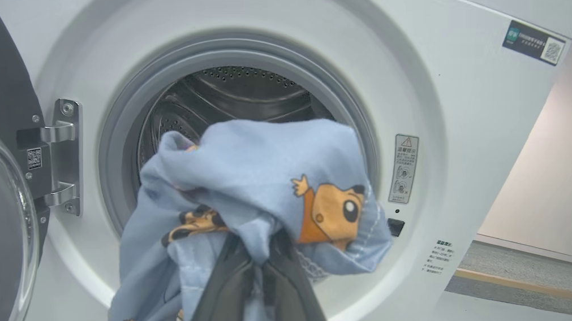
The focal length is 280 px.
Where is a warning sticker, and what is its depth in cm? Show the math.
Position in the image: (407, 142)
Edges: (400, 203), (407, 135)
Size in the image = √((407 − 400)² + (203 − 135)²) = 68 px
True size ≈ 8.2 cm
Depth = focal length × true size / size in the image = 280 × 8.2 / 68 = 33.8 cm
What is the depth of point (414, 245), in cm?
35.1
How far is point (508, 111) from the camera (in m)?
0.290
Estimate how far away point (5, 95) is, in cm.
22.4
